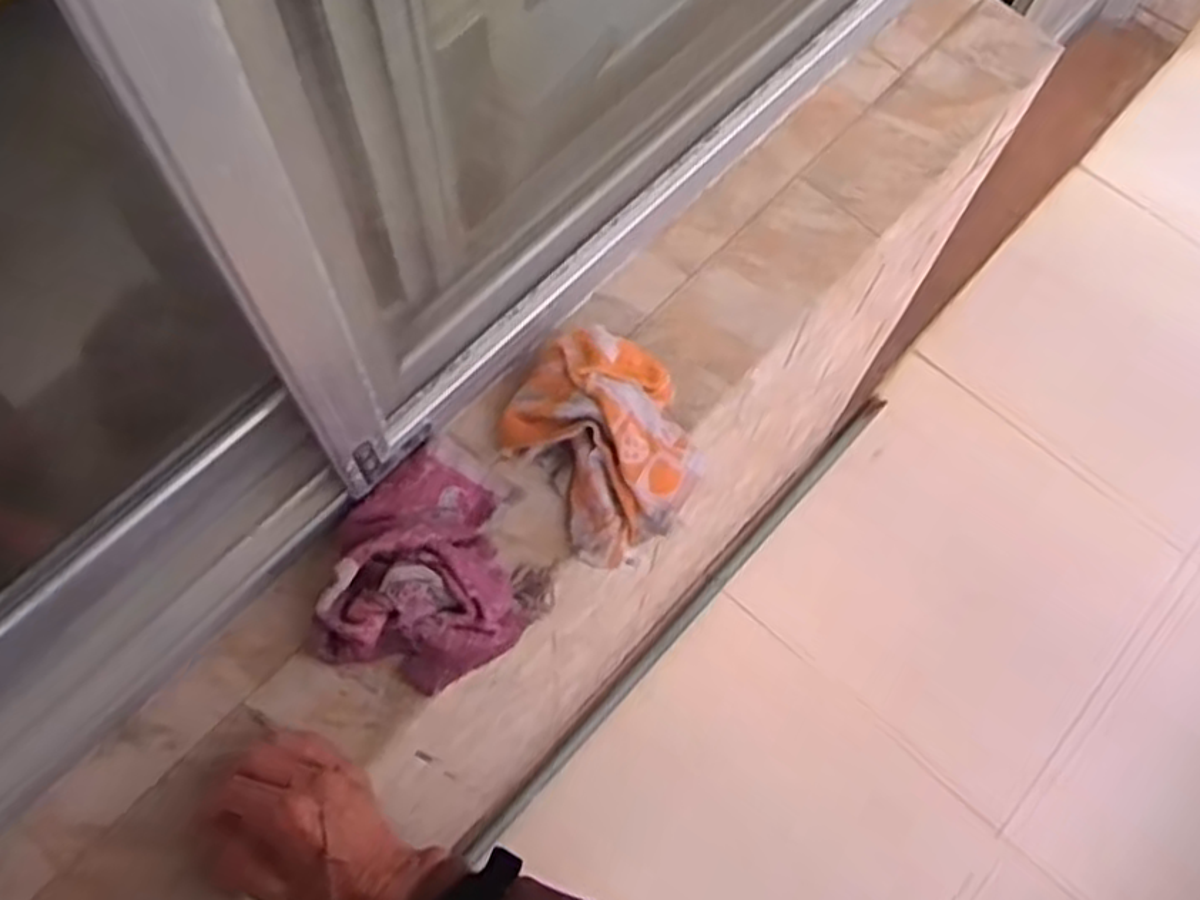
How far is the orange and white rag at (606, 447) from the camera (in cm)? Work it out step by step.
Opposite edges: (542, 349), (672, 525)
True size: about 15.8 cm
Size in the image = sqrt((672 - 542)^2 + (525 - 349)^2) = 219 px
Focal length: about 950 px
Depth = focal length * true size / size in the image = 950 * 15.8 / 219 = 68.5 cm
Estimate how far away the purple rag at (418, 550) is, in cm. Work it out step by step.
Opposite edges: (321, 658), (502, 482)
True size: about 17.0 cm
Size in the image = sqrt((502 - 321)^2 + (658 - 482)^2) = 252 px
Depth = focal length * true size / size in the image = 950 * 17.0 / 252 = 64.1 cm
